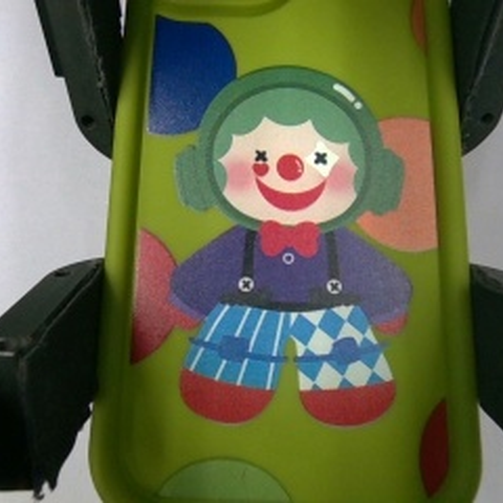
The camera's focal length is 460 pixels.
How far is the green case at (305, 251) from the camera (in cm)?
8.3
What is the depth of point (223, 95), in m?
0.09
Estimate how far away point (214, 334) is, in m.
0.08
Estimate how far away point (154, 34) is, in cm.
9.2
